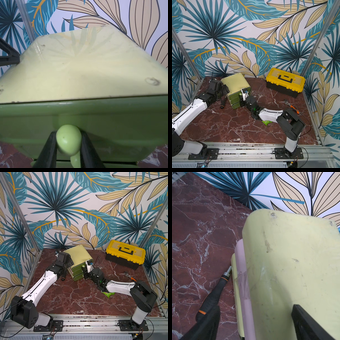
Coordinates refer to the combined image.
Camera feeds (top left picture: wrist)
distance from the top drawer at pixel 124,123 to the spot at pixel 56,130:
6.2 cm
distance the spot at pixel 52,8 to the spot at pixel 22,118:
52.1 cm
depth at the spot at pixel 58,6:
41.5 cm
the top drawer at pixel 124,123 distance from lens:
8.6 cm
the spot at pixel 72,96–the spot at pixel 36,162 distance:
4.7 cm
